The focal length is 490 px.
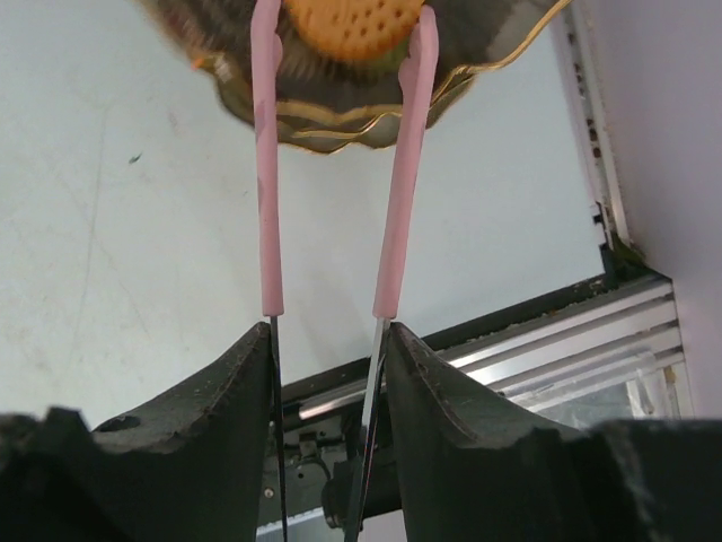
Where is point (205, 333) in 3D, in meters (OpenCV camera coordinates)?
(-0.150, 0.061, 0.461)

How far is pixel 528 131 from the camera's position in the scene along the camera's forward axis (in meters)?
0.432

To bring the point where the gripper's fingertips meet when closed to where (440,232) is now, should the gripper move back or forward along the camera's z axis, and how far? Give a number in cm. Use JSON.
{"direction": "forward", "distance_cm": 30.3}

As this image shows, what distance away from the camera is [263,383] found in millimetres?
125

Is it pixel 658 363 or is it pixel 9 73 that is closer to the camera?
pixel 9 73

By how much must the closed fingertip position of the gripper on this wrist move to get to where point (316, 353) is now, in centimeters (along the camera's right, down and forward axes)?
(-3.4, 6.4, 32.9)

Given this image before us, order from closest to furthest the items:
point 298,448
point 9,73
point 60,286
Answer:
point 9,73
point 60,286
point 298,448

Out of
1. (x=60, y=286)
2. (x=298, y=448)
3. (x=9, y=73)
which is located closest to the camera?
(x=9, y=73)

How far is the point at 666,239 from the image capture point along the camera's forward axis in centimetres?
46.8

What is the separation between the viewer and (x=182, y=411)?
78mm

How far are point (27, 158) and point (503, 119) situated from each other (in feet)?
1.354

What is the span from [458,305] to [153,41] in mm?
354

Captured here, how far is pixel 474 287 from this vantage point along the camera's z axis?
1.546 feet

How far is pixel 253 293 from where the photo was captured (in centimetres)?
45.4

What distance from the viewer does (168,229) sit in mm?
428

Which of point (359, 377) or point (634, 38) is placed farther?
point (359, 377)

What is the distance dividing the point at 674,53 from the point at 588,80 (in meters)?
0.071

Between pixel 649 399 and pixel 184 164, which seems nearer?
pixel 184 164

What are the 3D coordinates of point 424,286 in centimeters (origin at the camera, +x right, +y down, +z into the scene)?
(6.0, 1.5, 46.7)

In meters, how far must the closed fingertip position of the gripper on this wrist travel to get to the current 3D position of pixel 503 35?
0.110

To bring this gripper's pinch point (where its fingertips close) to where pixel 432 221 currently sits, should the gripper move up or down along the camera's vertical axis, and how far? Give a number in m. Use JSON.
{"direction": "up", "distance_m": 0.063}

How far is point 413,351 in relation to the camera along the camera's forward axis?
113 mm

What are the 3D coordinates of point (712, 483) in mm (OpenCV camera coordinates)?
(22, 14, 32)

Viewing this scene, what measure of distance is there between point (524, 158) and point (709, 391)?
0.972 ft

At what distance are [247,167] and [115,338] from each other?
211 millimetres

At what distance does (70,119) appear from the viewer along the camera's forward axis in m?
0.393

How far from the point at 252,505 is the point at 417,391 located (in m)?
0.049
